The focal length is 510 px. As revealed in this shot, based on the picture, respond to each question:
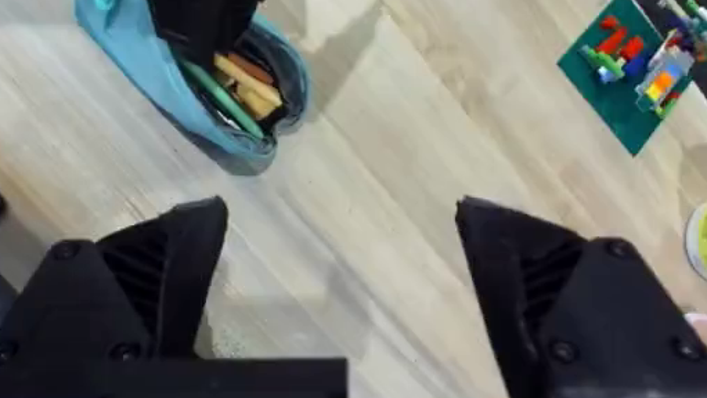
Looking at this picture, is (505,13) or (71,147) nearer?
(71,147)

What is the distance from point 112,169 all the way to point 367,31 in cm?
29.7

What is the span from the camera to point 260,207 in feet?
1.626

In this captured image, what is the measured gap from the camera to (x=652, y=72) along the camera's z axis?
58.7 cm

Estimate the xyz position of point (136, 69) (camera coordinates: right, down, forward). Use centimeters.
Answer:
(-18.8, -11.2, 42.8)

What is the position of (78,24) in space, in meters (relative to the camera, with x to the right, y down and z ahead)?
(-0.254, -0.161, 0.452)

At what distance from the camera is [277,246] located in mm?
499

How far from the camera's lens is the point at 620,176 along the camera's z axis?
0.644m

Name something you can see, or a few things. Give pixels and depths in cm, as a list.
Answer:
- pens [242, 84]: 47.3 cm

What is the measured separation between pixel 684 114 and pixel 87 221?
735mm

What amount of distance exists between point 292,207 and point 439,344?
21.5cm

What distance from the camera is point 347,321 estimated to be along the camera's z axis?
20.36 inches

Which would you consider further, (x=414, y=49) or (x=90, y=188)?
(x=414, y=49)

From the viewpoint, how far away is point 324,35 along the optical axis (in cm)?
52.9

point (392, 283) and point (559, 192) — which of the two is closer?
point (392, 283)

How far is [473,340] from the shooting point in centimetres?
56.2

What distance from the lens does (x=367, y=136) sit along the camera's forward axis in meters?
0.537

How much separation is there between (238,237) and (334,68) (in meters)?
0.202
